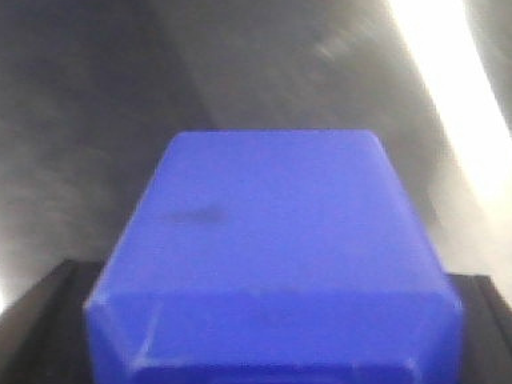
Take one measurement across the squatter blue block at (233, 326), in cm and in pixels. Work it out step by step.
Physical size ≈ 4.2 cm
Edge pixels: (88, 326), (460, 326)
Size in pixels = 460 - 88 = 372 px
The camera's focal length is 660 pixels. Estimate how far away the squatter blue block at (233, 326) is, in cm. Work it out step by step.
Distance = focal length × physical size / size in pixels = 660 × 4.2 / 372 = 7.5 cm
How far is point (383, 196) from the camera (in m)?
0.101
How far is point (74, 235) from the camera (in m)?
0.270
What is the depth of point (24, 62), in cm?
29.1
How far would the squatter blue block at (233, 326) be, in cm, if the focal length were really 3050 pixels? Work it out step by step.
Distance = focal length × physical size / size in pixels = 3050 × 4.2 / 372 = 34.4 cm
